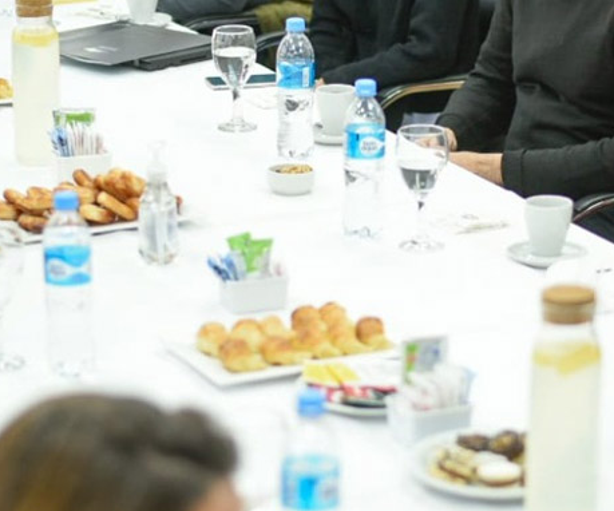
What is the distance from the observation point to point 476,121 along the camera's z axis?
12.6 feet

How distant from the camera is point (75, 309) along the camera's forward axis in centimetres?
213

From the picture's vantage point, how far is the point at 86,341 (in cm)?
215

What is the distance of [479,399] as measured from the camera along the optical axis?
2072mm

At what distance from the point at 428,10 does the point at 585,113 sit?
70 centimetres

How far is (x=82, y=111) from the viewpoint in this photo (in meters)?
2.85

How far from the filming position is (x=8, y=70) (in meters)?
3.71

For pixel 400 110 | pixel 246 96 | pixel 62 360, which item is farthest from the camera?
pixel 400 110

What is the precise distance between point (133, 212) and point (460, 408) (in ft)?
2.92

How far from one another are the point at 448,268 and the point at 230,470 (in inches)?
59.3

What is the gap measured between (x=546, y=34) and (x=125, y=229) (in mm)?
1194

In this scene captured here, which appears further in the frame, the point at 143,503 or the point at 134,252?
the point at 134,252

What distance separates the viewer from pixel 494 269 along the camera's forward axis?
2.54 meters

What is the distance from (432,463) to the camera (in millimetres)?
1866

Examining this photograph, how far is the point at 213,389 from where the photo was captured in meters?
2.10

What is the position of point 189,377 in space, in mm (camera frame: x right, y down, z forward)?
(-139, 144, 2143)

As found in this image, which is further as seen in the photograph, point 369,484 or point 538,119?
point 538,119

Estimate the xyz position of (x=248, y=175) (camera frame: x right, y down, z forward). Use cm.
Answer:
(-10, -13, 302)

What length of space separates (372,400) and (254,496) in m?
0.29

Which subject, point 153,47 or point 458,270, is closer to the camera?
point 458,270

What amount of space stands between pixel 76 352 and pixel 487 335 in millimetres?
516

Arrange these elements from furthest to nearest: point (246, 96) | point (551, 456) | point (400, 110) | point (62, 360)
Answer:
1. point (400, 110)
2. point (246, 96)
3. point (62, 360)
4. point (551, 456)

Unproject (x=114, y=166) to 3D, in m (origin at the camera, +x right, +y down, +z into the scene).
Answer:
(-0.32, -0.15, 2.98)
